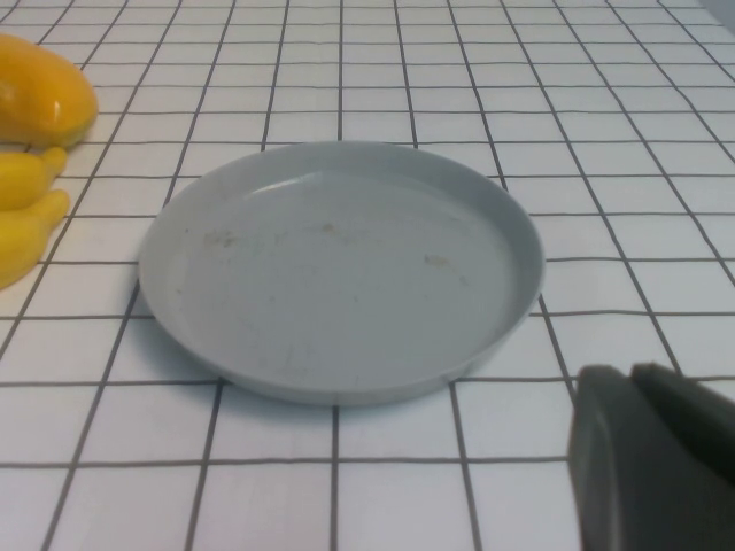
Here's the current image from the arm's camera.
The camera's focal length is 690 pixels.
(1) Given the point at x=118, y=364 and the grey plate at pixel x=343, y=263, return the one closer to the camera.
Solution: The point at x=118, y=364.
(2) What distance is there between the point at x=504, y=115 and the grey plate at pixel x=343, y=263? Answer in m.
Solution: 0.201m.
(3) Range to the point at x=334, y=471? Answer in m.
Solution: 0.267m.
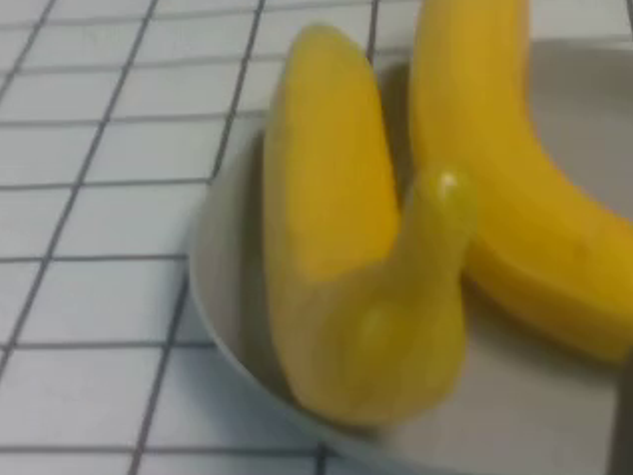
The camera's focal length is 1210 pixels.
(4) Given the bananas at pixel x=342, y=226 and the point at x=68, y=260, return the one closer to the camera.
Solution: The bananas at pixel x=342, y=226.
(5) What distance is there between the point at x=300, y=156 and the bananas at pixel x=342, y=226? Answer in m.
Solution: 0.039m.
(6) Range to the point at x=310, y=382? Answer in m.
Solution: 0.281m.
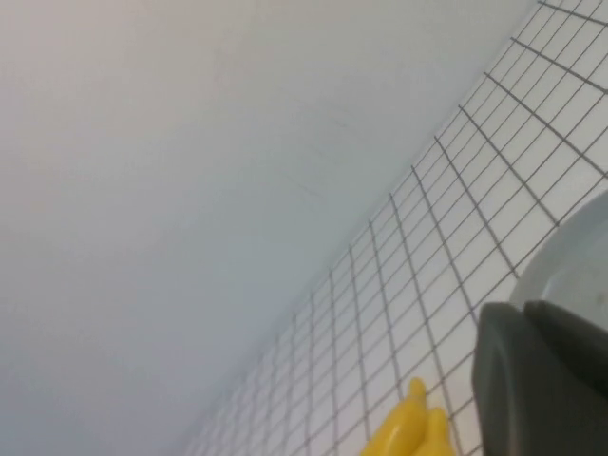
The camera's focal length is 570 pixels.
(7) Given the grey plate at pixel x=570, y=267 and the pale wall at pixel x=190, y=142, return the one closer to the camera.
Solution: The grey plate.
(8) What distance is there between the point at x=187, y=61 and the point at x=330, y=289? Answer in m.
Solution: 0.366m.
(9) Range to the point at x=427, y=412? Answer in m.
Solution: 0.461m.
